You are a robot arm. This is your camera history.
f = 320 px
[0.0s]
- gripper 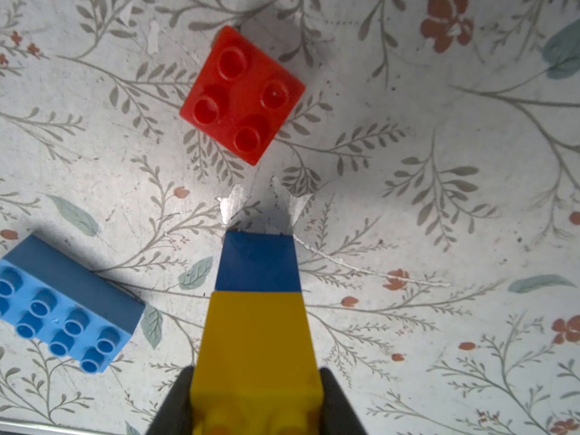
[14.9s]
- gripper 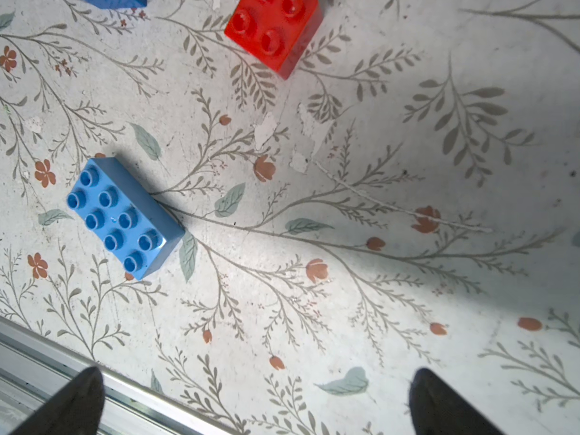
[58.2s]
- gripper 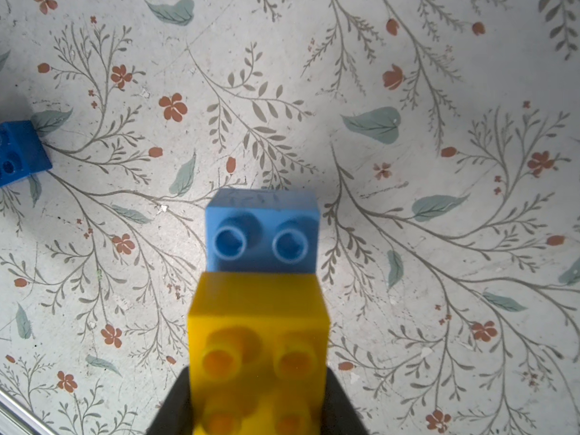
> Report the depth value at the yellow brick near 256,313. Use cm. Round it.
8 cm
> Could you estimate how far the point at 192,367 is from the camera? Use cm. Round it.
7 cm
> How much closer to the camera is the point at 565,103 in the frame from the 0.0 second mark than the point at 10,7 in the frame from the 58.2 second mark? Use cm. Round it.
4 cm
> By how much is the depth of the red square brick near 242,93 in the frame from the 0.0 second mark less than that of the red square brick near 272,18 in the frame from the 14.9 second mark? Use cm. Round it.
3 cm
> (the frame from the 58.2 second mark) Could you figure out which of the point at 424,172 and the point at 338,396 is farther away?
the point at 424,172
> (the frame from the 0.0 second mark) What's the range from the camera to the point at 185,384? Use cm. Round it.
8 cm
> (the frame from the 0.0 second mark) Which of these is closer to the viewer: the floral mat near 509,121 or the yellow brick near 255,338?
the yellow brick
